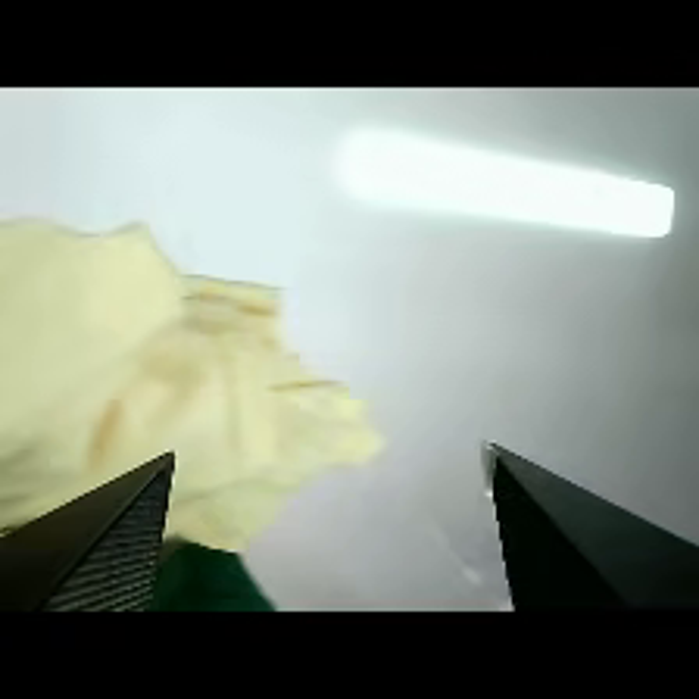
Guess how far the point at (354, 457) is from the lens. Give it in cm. 36.5 centimetres
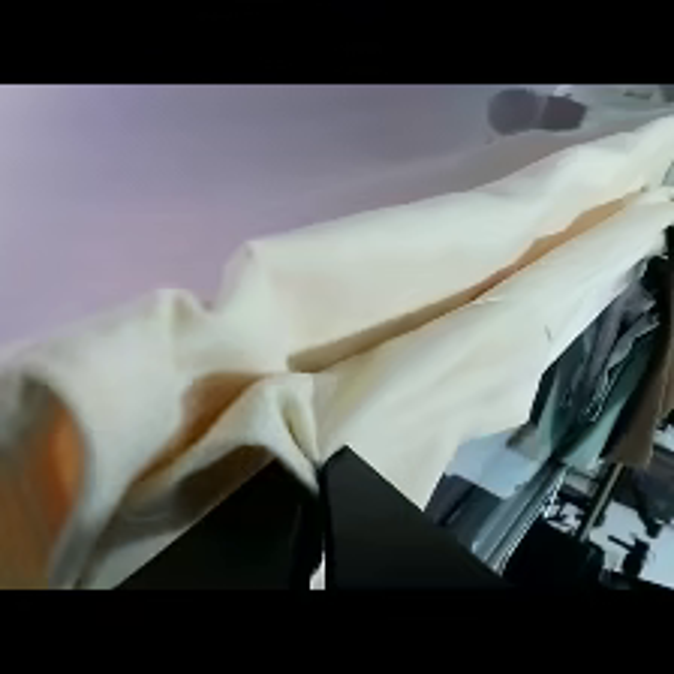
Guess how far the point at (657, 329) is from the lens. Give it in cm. 82.9 centimetres
